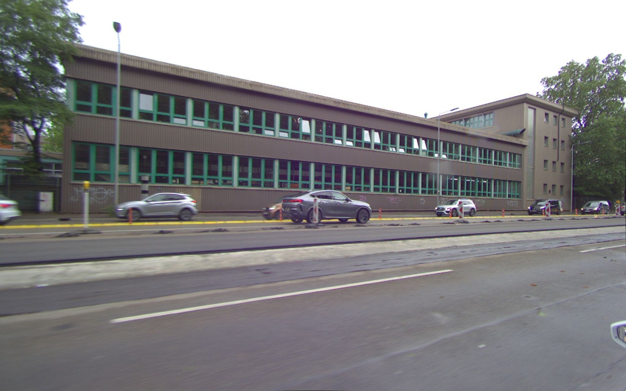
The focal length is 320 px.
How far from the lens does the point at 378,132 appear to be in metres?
34.1

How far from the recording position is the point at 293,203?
14.8 meters

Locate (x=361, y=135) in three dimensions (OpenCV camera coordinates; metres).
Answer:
(4.75, -6.16, 32.89)

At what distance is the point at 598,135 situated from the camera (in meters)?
53.6

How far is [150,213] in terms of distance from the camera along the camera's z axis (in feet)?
56.7

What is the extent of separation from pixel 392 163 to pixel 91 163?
2692 cm

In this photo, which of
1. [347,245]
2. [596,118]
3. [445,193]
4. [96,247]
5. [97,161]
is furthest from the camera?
[596,118]

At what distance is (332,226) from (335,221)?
2.35m

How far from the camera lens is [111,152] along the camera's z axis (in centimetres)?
2180

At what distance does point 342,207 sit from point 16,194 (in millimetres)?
13596

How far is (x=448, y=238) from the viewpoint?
11141 mm

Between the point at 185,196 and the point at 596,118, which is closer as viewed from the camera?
the point at 185,196

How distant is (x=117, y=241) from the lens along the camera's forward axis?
25.1 ft

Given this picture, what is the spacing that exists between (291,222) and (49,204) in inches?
657

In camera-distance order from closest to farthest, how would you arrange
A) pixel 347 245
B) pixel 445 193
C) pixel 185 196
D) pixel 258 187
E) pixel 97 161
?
pixel 347 245 < pixel 185 196 < pixel 97 161 < pixel 258 187 < pixel 445 193

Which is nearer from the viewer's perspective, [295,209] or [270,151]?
[295,209]

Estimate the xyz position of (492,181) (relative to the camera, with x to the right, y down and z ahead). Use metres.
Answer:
(28.43, -2.47, 51.50)

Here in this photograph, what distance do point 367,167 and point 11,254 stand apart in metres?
35.7

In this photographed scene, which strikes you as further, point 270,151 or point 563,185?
point 563,185

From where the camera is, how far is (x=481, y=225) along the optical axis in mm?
15218

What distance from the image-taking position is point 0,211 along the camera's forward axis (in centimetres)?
1238

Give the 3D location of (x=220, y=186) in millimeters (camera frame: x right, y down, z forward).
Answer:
(-7520, -837, 25492)

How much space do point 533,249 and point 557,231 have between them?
7573 mm
